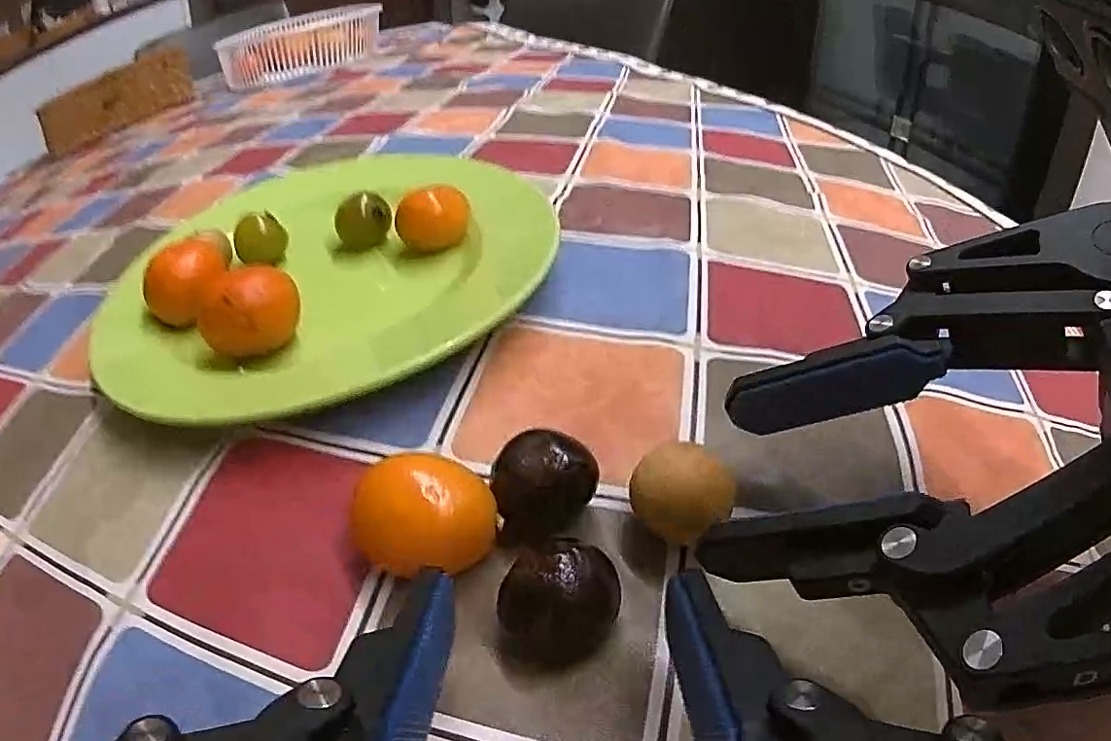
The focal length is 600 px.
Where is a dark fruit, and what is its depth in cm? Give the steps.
Location: (557, 601)
Opposite edges: (497, 601), (619, 601)
Size in the image = 619 − 497 = 122 px
Actual size ≈ 2.8 cm
Depth = focal length × actual size ÷ size in the image = 600 × 2.8 ÷ 122 = 13.8 cm
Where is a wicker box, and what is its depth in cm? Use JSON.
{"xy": [125, 96], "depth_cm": 59.8}
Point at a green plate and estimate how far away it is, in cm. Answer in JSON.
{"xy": [384, 311], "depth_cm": 22.8}
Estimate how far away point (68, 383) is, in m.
0.210
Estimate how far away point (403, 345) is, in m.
0.193
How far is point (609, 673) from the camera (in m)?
0.132
